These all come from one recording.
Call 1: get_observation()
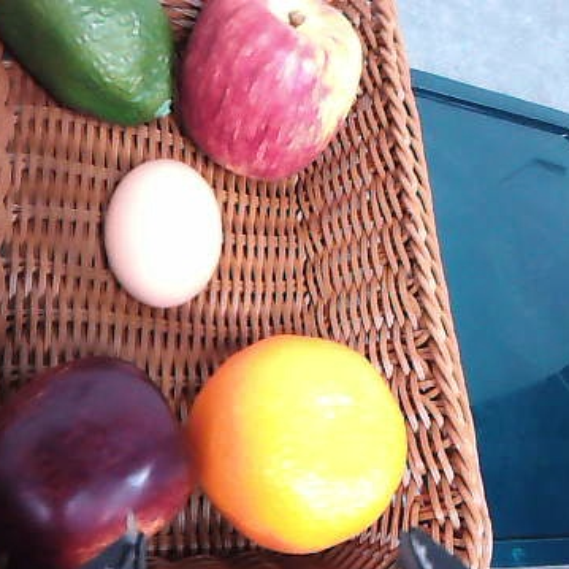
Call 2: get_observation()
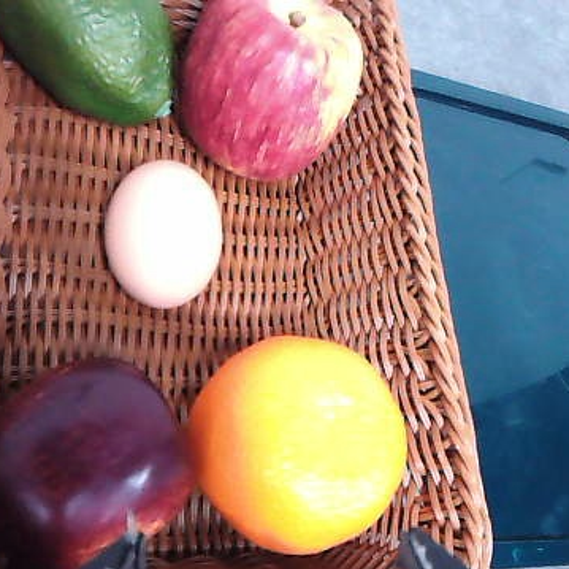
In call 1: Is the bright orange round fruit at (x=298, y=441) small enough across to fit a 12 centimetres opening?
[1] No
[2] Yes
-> [2]
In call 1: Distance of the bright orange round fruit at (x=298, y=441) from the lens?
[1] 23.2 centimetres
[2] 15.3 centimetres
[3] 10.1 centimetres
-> [1]
